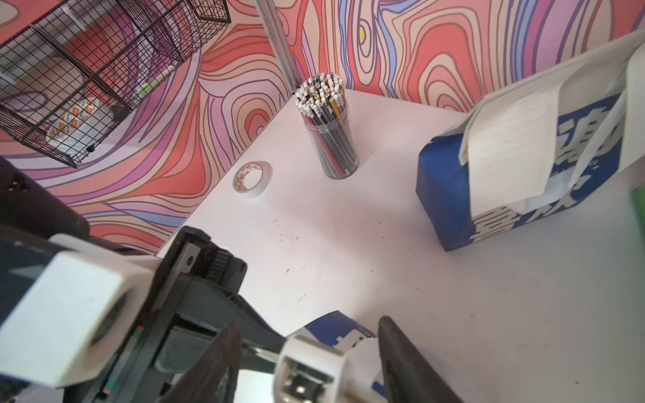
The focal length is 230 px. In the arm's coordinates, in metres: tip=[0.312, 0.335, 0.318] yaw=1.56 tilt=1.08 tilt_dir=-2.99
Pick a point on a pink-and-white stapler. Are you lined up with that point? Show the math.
Pink-and-white stapler: at (310, 365)
Spot straight below the gripper: (323, 334)
Offset right in the picture ≈ -0.005 m
Offset up in the picture ≈ -0.012 m
Picture right, in the arm's axes = (cos(yaw), sin(yaw)) = (cos(1.56), sin(1.56)) = (0.011, 1.000)
Picture up, in the arm's axes = (-sin(yaw), cos(yaw)) = (-1.000, 0.011)
Move = offset right × picture right + offset up × picture up = -0.005 × (0.011, 1.000) + (-0.012) × (-1.000, 0.011) = (0.012, -0.005) m
New position = tip + move = (0.312, 0.335) + (0.012, -0.005) = (0.324, 0.330) m
Length of the move = √(0.012² + (-0.005)²) = 0.013 m
Lined up (within 0.02 m)? 0.013 < 0.02, so yes
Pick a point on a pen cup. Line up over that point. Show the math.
Pen cup: at (330, 138)
Spot straight below the gripper: (323, 334)
Offset right in the picture ≈ -0.023 m, ignoring height (the point only appears right of the landing spot because of the viewpoint)
Offset up in the picture ≈ 0.307 m
Picture right, in the arm's axes = (cos(yaw), sin(yaw)) = (cos(1.56), sin(1.56)) = (0.011, 1.000)
Picture up, in the arm's axes = (-sin(yaw), cos(yaw)) = (-1.000, 0.011)
Move = offset right × picture right + offset up × picture up = -0.023 × (0.011, 1.000) + 0.307 × (-1.000, 0.011) = (-0.307, -0.020) m
New position = tip + move = (0.312, 0.335) + (-0.307, -0.020) = (0.005, 0.315) m
Length of the move = √((-0.307)² + (-0.020)²) = 0.308 m
Lined up already (within 0.02 m)? 0.308 ≥ 0.02, so no
